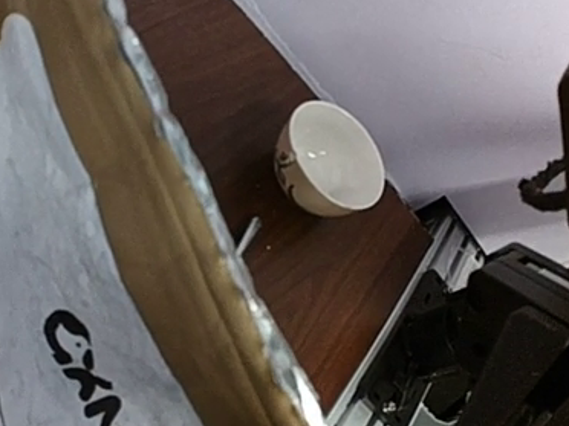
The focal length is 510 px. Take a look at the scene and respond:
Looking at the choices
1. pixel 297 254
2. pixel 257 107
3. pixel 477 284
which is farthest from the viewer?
pixel 257 107

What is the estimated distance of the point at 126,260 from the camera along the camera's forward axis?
0.323 ft

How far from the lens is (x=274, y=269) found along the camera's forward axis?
0.467 m

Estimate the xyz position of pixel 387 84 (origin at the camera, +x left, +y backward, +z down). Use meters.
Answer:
(-0.129, -0.621, -0.160)

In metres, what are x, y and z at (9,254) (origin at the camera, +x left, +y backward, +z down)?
(0.069, -0.117, 0.011)

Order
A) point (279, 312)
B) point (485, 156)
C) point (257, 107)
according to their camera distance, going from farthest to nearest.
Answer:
point (485, 156) > point (257, 107) > point (279, 312)

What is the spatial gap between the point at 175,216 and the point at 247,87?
1.555 feet

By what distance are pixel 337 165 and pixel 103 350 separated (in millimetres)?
436

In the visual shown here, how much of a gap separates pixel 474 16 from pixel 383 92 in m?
0.155

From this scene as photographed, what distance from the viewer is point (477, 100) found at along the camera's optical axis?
22.61 inches

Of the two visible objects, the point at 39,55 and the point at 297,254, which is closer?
the point at 39,55

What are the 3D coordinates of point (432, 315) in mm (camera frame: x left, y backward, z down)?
(-145, -486, 101)

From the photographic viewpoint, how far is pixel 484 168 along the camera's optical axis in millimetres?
612

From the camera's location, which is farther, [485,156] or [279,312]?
[485,156]

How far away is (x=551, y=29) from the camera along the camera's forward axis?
1.605 feet

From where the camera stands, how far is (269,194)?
500mm

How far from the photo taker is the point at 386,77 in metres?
0.619

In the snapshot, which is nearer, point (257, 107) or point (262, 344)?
point (262, 344)

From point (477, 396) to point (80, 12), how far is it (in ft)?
0.410

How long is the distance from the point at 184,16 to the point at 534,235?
51.2cm

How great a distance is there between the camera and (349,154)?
1.720 feet

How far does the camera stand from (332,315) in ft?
1.589

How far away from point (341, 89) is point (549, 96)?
26.5cm
